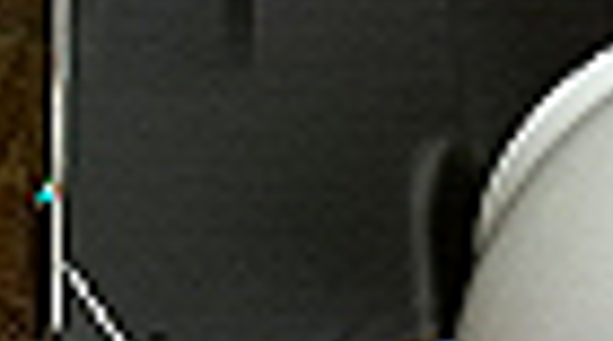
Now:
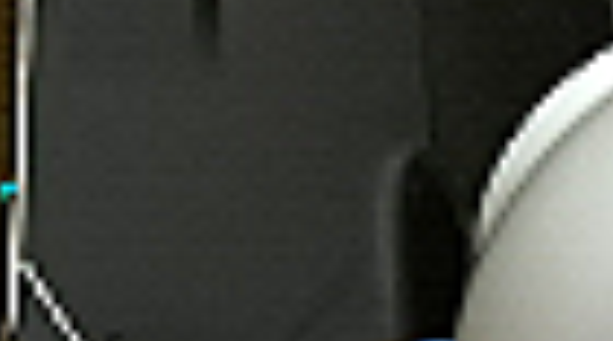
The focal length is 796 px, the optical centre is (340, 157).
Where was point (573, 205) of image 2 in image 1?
moved
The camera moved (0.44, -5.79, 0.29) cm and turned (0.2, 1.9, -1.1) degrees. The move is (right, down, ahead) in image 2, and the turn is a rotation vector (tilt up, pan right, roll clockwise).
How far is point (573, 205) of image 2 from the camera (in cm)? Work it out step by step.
Same point in image 1: it moved, so can't triangulate
Depth ≈ 16.0 cm
